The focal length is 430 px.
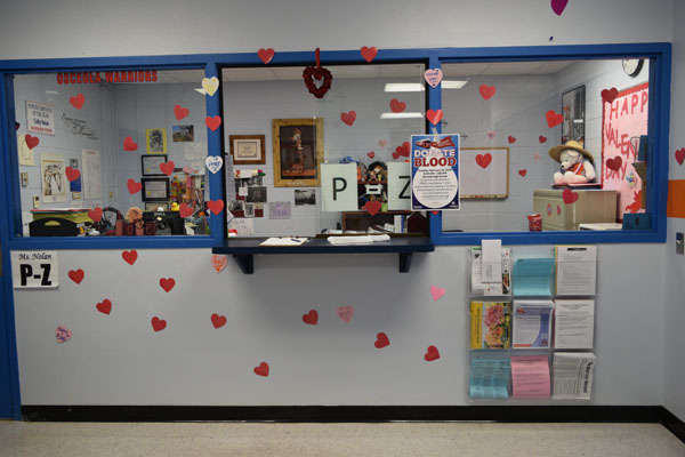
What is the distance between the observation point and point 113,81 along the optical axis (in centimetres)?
249

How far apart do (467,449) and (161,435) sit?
1.66 meters

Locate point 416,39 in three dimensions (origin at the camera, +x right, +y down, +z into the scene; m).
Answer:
(0.40, -1.02, 2.35)

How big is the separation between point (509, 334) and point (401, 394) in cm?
70

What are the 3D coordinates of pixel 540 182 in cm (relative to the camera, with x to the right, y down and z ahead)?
(120, -28, 262)

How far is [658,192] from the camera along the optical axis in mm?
2379

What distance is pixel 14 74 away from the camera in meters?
2.50

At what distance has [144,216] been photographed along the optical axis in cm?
256

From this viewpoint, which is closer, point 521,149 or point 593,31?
point 593,31

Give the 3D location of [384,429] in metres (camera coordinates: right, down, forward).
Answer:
(0.23, 1.13, 2.43)

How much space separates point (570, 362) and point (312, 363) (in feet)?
4.77

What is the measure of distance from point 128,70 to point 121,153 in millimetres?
503

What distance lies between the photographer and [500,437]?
2.34m

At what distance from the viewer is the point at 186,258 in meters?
2.48

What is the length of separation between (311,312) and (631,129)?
2208mm

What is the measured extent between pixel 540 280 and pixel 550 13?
57.1 inches

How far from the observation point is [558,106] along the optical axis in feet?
8.89

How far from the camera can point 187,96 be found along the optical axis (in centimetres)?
250

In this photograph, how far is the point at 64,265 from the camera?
251 centimetres
